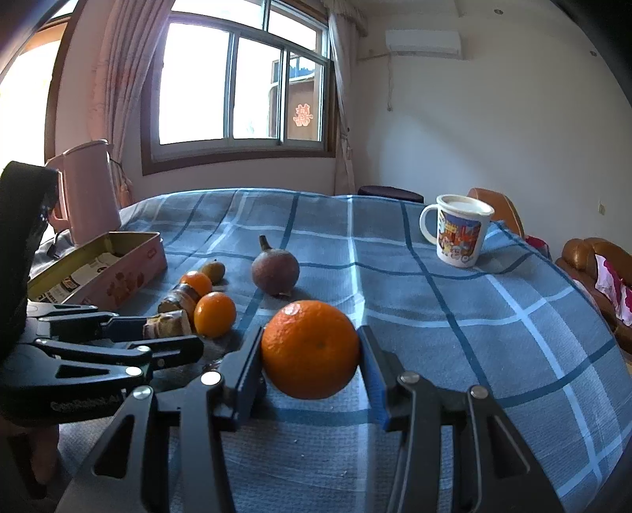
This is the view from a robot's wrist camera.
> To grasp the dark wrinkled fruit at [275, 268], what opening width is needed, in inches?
1.8 inches.
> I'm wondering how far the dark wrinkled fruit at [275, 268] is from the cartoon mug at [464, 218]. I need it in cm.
26.4 centimetres.
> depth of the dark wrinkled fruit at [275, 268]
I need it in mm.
231 millimetres.
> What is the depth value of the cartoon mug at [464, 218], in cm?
28.2 centimetres.
